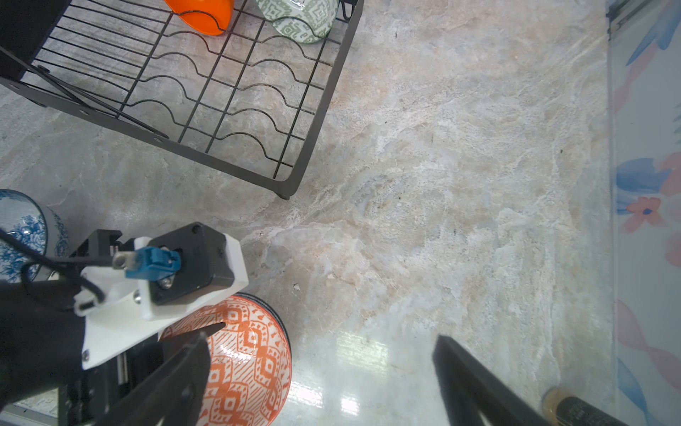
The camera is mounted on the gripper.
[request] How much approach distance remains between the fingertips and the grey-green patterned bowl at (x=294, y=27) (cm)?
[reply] 34.3 cm or so.
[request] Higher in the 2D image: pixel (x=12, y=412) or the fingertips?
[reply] The fingertips are higher in the 2D image.
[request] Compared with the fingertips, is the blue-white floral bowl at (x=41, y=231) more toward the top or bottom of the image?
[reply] The blue-white floral bowl at (x=41, y=231) is closer to the top edge than the fingertips.
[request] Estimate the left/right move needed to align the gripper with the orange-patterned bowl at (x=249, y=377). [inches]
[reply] 2.4 in left.
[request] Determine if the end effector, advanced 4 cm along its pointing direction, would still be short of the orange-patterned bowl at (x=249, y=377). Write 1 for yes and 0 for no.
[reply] 1
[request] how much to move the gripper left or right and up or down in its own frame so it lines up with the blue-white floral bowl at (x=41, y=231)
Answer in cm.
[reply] Move 28.6 cm left and 3.7 cm down.
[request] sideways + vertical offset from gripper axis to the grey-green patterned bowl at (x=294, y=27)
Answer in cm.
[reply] Shift 3.4 cm left and 15.5 cm up.
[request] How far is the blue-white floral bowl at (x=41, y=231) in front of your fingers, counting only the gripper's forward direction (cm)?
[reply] About 15.1 cm.
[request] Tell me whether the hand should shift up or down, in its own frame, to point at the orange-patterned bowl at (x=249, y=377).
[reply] You'd move down.
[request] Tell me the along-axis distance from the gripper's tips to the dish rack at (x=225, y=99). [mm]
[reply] 297 mm from the fingertips.
